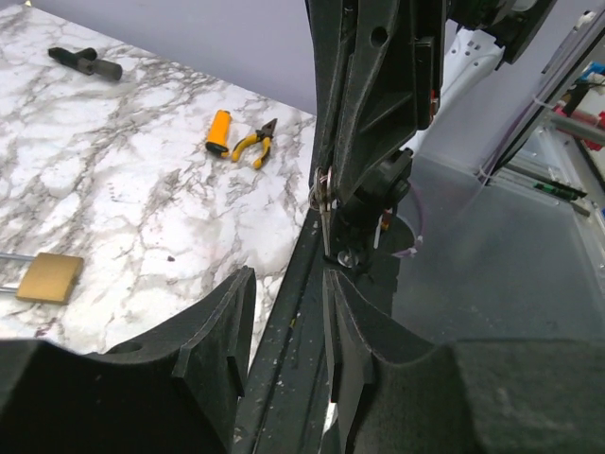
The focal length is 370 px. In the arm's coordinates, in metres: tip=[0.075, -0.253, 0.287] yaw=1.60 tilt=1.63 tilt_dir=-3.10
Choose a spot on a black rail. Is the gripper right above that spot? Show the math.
Black rail: at (284, 359)
Where the gripper would land: (221, 449)
Offset right in the picture ≈ 0.057 m
Offset up in the picture ≈ 0.093 m
Picture right, in the arm's axes = (cos(yaw), sin(yaw)) = (cos(1.60), sin(1.60)) = (-0.029, 1.000)
Picture up, in the arm's axes = (-sin(yaw), cos(yaw)) = (-1.000, -0.029)
Move = offset right × picture right + offset up × picture up = 0.057 × (-0.029, 1.000) + 0.093 × (-1.000, -0.029) = (-0.095, 0.054) m
Target = tip + move = (0.075, -0.253) + (-0.095, 0.054) = (-0.020, -0.199) m
Distance to move = √((-0.095)² + 0.054²) = 0.109 m
Lined up (within 0.02 m)? 0.109 ≥ 0.02, so no
